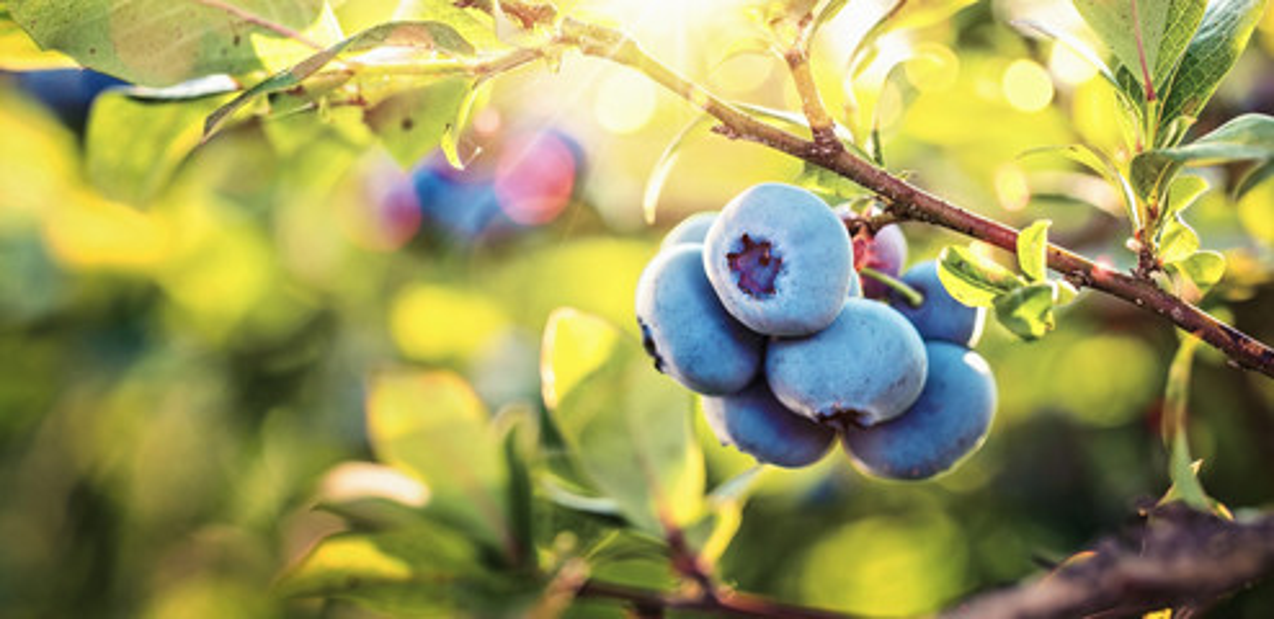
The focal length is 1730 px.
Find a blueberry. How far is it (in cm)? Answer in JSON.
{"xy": [932, 419], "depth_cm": 17.2}
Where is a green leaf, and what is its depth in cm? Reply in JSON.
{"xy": [349, 47], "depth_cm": 15.2}
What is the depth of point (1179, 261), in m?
0.161
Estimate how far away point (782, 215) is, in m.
0.157
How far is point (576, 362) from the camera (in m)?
0.194
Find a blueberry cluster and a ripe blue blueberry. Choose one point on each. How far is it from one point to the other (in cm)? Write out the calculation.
Blueberry cluster: at (816, 339), depth ≈ 16.3 cm
Ripe blue blueberry: at (849, 367), depth ≈ 16.0 cm
Offset in the image plane ≈ 0.4 cm
Depth offset = 16.3 − 16.0 = 0.3 cm
Total distance = √(offset in the image plane² + depth offset²) = √(0.4² + 0.3²) = 0.5 cm
